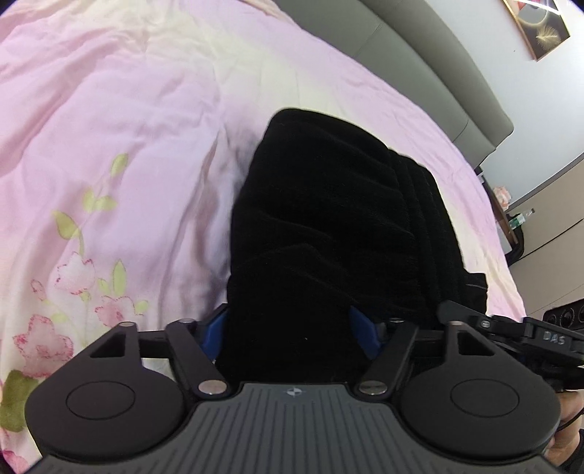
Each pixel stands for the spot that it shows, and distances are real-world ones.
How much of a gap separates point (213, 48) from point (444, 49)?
1038 mm

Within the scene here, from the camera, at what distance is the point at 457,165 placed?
79.1 cm

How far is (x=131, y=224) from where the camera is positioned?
164mm

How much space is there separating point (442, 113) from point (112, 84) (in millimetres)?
1247

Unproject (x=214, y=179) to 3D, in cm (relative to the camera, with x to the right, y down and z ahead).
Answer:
(-7.6, -6.1, 23.6)

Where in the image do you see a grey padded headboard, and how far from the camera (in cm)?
[431,69], 86.6 cm

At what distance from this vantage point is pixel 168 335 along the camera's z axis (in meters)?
0.083

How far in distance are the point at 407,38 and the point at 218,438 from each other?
1.253 metres

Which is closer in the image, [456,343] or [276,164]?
[456,343]

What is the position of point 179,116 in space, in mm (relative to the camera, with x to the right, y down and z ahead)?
(-121, -134, 238)

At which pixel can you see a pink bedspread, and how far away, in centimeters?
(138, 120), 20.1 centimeters

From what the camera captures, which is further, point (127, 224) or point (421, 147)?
point (421, 147)

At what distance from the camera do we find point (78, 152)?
0.490 ft

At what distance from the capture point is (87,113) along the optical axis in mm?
164

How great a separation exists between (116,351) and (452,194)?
82.7 centimetres

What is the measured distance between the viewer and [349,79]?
593 mm

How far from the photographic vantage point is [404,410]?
1.92 inches

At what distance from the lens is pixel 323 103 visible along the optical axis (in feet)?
1.470

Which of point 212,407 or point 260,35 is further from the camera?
point 260,35
